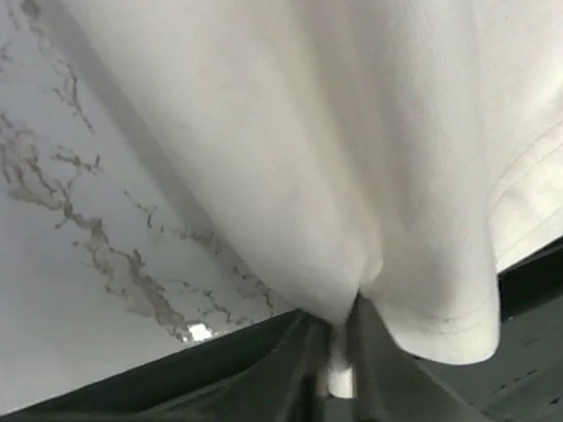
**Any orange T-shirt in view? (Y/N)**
N

**25 cm — is the point at (510, 134) closer than that to the camera? (Y/N)**
Y

**Find a white t-shirt. Give the pixel, then the depth in cm.**
(350, 73), 11 cm

**Please tell me the depth of the point at (394, 93) as seen from the camera. A rough figure will do.**
10 cm

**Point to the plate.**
not in frame

